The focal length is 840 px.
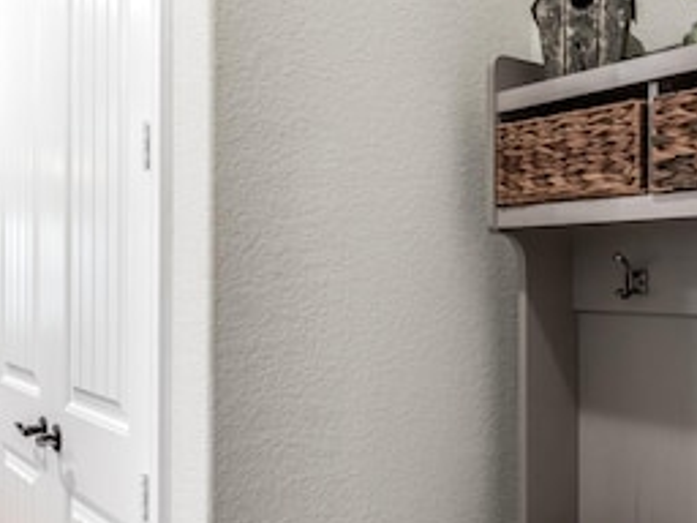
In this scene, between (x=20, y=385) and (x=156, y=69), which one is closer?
(x=156, y=69)

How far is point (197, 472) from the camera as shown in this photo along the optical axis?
129cm

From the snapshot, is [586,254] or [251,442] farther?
[586,254]

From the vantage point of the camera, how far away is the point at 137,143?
58.8 inches

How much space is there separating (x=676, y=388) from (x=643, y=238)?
0.90ft

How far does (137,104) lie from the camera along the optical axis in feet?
4.93

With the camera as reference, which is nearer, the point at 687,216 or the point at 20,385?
the point at 687,216

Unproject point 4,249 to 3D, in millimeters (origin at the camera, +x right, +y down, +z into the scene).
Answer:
(-963, -30, 2319)

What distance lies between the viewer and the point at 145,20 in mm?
1480

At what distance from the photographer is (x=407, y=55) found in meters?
1.56

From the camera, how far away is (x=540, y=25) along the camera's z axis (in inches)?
61.4

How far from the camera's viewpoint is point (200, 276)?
130cm

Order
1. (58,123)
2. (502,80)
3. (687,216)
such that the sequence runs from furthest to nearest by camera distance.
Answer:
(58,123) → (502,80) → (687,216)

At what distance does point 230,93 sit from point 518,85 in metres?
0.56

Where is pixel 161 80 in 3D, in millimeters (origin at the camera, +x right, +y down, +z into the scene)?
(-310, -296, 1398)

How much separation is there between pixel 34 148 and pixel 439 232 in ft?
3.68

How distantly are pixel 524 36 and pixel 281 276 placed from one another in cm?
78

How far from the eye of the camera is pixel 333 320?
4.68 feet

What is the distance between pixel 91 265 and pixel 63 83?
0.47 m

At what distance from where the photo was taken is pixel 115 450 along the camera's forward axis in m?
1.56

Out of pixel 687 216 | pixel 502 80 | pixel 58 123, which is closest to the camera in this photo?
pixel 687 216

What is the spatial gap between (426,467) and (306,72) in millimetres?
737

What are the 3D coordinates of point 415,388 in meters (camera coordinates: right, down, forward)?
(0.12, 0.23, 1.53)
